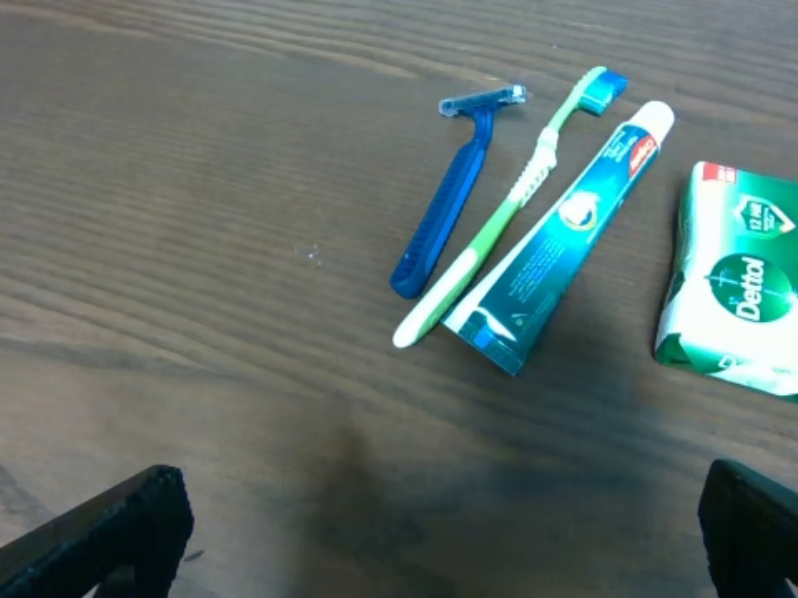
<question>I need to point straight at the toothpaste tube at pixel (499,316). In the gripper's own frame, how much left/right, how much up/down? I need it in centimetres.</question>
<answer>right: 2.6; down: 2.1</answer>
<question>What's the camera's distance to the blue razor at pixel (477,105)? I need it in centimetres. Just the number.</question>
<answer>27.0</answer>
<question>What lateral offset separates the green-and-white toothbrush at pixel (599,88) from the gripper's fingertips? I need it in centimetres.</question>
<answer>right: 8.4</answer>
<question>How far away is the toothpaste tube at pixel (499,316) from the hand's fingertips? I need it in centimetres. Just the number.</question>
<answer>11.0</answer>
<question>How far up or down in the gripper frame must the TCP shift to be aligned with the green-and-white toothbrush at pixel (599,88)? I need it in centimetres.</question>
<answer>up: 4.9</answer>
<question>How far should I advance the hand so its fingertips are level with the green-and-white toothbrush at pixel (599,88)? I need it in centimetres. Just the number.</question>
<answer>21.6</answer>
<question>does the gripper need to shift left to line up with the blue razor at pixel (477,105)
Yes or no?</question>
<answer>no</answer>
